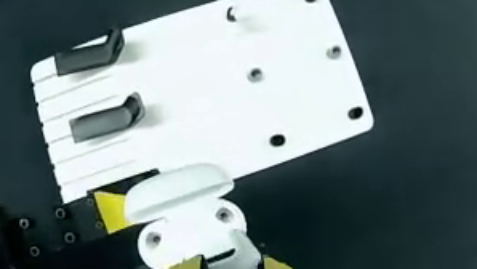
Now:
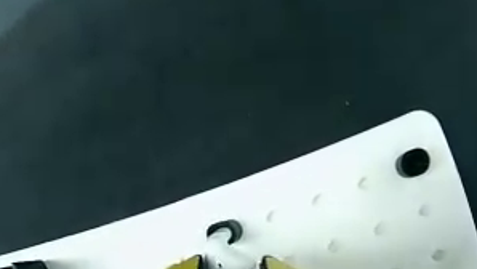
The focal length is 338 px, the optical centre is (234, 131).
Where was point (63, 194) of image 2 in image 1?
[122, 8]
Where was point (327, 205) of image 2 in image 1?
[275, 9]
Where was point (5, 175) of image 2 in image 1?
[64, 4]
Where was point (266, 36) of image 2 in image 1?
out of view
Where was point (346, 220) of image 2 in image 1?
[283, 15]
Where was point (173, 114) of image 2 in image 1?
out of view
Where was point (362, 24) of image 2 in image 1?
out of view
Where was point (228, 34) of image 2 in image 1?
out of view
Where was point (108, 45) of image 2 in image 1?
out of view
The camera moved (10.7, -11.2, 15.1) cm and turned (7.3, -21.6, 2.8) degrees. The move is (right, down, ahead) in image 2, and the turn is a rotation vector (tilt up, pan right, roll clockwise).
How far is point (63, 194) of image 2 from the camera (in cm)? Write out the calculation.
Match in image 1: (122, 8)
Lens distortion: too large to triangulate
Depth ≈ 17.8 cm
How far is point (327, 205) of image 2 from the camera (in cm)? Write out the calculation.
Match in image 1: (275, 9)
Lens distortion: too large to triangulate
Depth ≈ 12.9 cm
